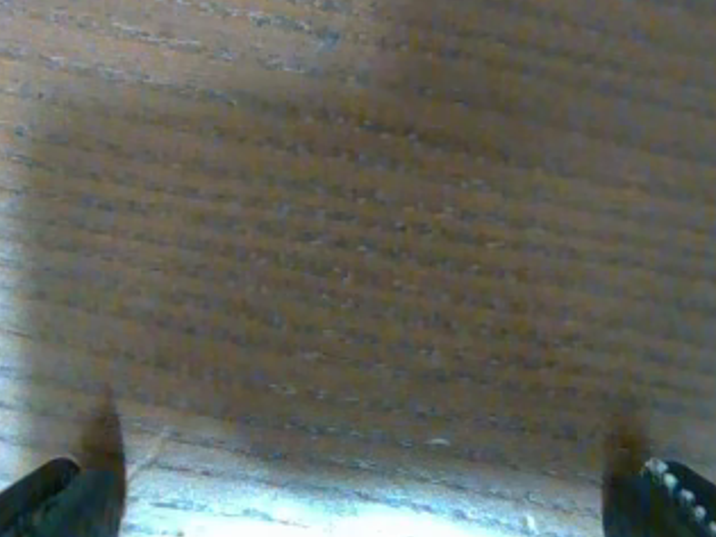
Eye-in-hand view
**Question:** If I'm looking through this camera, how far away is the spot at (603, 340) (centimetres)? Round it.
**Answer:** 9 cm

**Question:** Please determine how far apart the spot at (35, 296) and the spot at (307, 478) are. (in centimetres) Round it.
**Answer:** 4 cm

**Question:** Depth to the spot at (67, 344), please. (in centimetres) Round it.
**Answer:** 9 cm

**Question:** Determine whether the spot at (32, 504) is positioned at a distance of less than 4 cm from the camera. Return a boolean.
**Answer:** false

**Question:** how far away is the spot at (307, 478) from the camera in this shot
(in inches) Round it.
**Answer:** 4 in

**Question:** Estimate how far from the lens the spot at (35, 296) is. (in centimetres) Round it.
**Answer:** 9 cm

